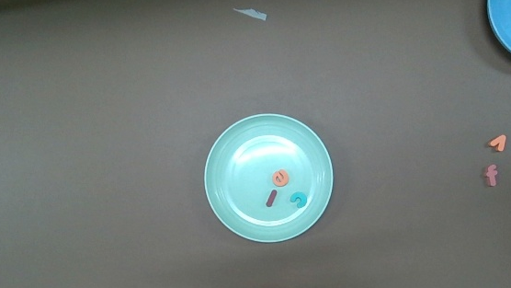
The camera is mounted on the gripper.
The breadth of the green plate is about 8 inches.
